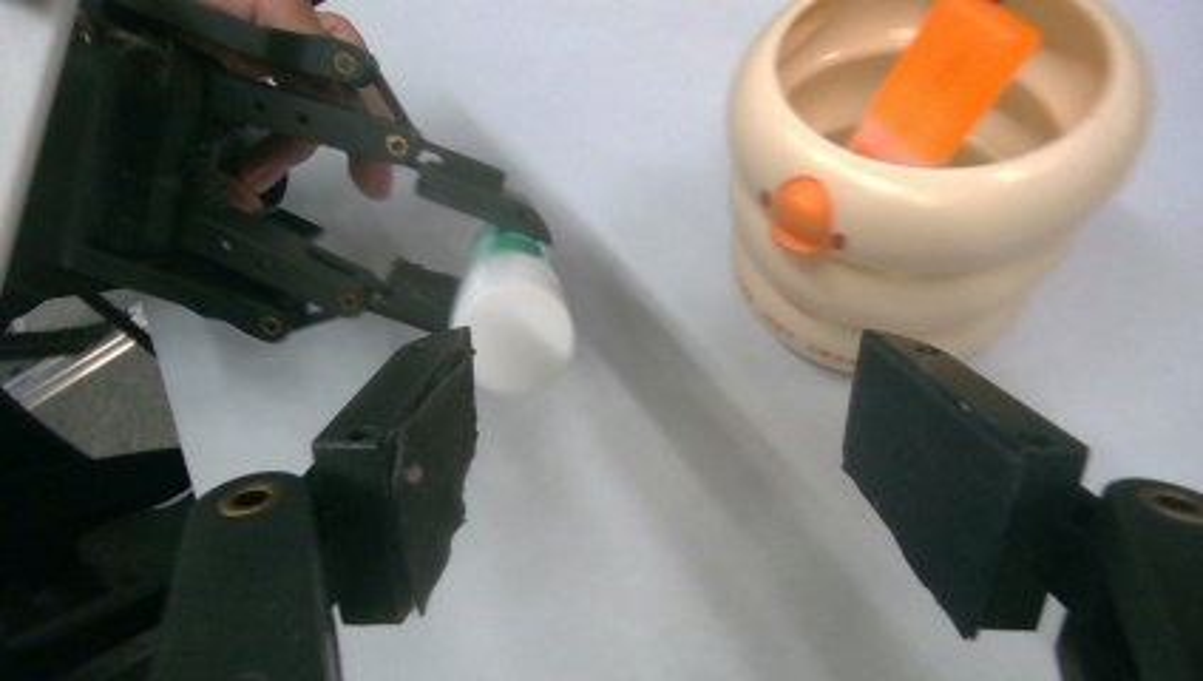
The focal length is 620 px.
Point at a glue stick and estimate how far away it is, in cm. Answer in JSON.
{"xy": [512, 307], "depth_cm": 16.4}
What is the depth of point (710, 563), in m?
0.204
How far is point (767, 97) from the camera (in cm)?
16.2
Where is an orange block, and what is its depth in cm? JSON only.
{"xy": [963, 61], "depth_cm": 15.1}
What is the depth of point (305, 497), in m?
0.066
